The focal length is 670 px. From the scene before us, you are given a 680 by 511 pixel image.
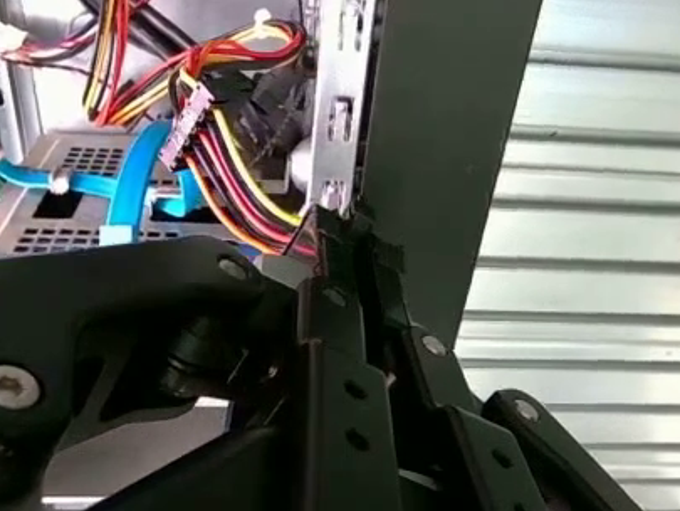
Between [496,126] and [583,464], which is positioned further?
[496,126]

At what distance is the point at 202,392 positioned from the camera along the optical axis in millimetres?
109

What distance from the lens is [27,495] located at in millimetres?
68

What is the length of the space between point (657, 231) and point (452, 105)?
291 millimetres

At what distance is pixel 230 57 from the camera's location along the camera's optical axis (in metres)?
0.257

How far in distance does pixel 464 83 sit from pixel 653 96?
243 millimetres

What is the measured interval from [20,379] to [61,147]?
0.268 m

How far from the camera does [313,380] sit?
91 millimetres

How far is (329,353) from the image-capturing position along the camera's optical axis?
3.89 inches

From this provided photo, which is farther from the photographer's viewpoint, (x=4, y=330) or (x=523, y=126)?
(x=523, y=126)

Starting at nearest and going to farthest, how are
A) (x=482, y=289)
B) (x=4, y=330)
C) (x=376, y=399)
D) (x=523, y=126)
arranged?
(x=4, y=330), (x=376, y=399), (x=523, y=126), (x=482, y=289)

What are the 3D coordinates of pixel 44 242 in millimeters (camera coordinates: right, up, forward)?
(-109, 5, 240)

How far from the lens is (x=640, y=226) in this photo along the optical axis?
40.6 cm

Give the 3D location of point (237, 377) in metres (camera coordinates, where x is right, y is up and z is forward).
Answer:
(-0.018, -0.021, 0.112)

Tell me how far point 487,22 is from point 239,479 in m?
0.124

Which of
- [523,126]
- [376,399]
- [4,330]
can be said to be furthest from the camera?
[523,126]

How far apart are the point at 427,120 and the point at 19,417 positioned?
0.423 feet

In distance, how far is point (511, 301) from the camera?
42.7 centimetres

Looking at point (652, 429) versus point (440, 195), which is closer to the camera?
point (440, 195)

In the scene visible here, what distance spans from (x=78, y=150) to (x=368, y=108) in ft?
0.623

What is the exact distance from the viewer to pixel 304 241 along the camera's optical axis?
0.153 metres

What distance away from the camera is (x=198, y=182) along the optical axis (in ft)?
0.527

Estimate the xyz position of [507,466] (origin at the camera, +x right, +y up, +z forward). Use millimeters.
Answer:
(24, -30, 94)
